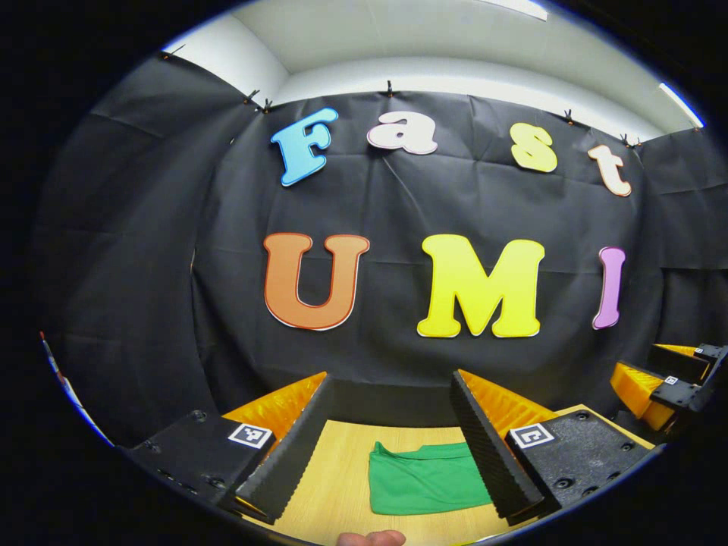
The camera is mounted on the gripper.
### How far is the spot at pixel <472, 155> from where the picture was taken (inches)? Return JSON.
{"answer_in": 24.0}

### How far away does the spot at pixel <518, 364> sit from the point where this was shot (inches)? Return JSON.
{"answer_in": 20.0}

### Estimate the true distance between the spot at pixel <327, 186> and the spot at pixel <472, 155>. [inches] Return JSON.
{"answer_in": 17.7}

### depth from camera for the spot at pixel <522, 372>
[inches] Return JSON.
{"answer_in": 19.7}

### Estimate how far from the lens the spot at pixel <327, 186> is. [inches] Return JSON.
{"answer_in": 25.7}

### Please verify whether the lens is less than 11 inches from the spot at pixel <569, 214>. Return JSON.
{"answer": false}

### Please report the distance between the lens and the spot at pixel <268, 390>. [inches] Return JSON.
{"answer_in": 23.9}

